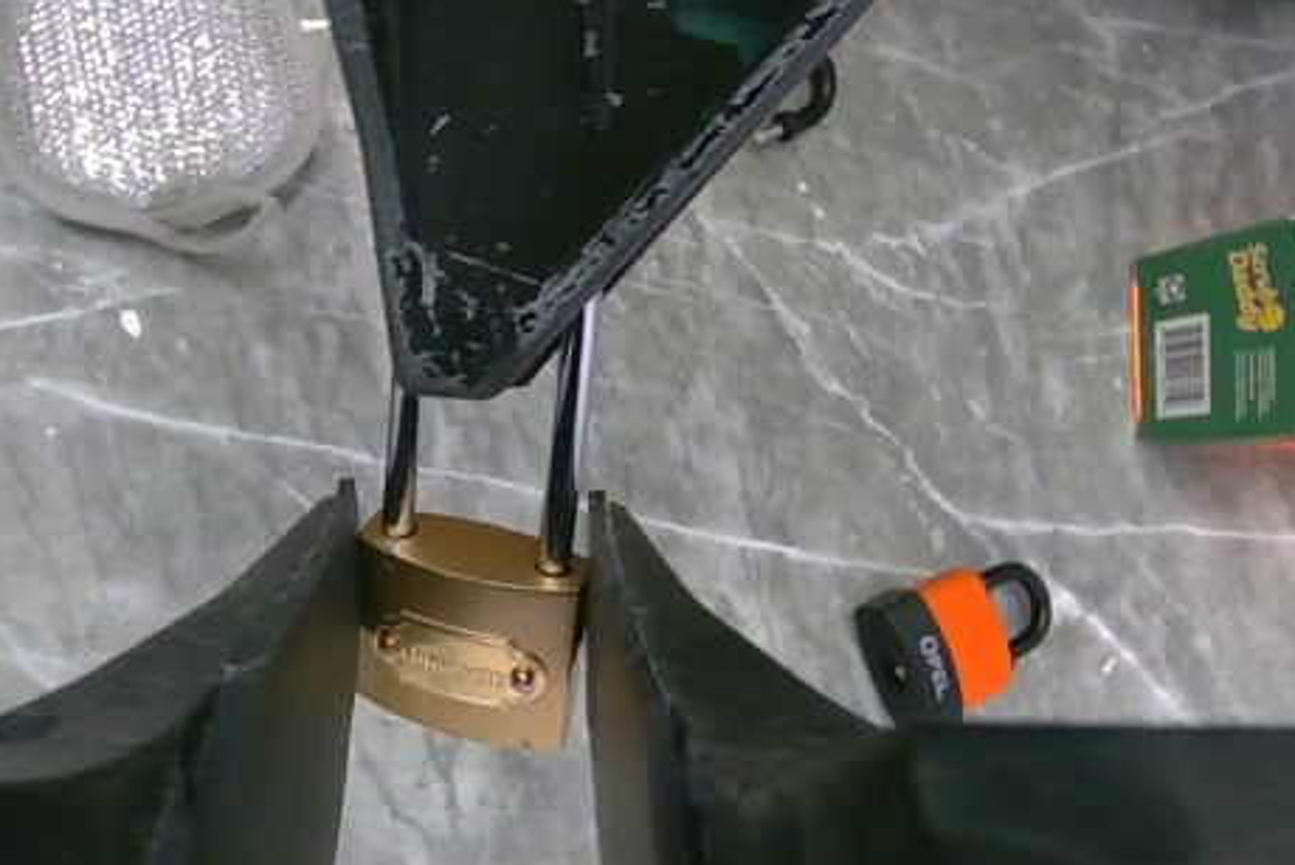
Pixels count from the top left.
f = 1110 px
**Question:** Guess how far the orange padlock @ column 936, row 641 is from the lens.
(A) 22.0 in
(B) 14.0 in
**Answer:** B

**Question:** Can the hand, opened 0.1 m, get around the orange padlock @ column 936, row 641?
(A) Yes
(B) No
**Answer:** A

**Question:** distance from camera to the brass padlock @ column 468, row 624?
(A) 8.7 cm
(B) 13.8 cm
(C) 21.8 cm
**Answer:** B

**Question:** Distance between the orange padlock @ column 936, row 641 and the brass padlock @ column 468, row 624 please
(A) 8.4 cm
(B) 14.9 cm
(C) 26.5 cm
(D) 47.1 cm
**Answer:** C

